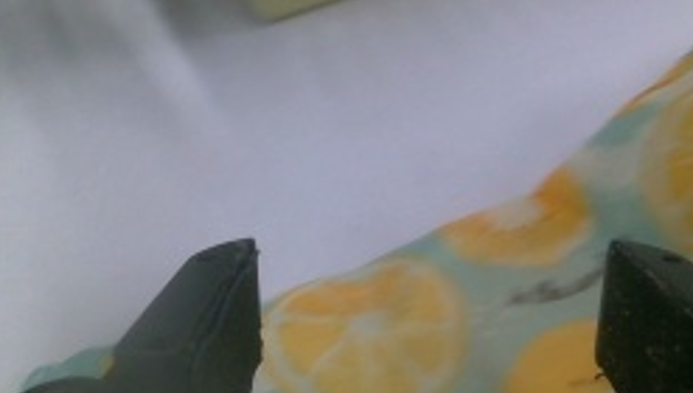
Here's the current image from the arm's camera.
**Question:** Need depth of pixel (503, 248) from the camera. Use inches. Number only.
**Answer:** 6.8

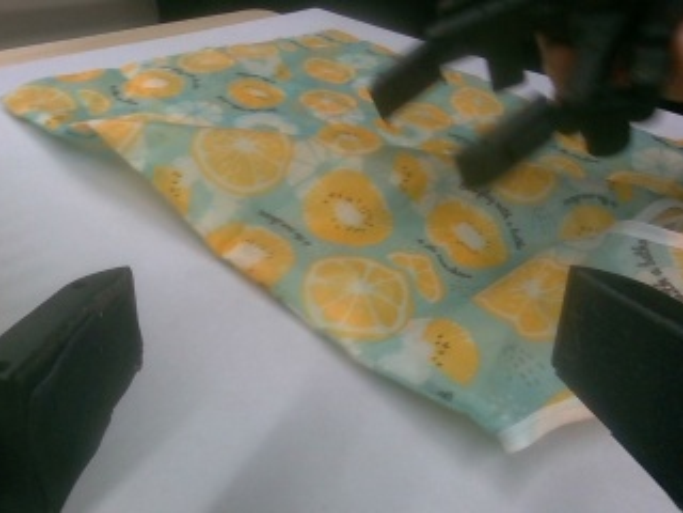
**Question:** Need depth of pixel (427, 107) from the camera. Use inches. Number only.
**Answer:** 14.6

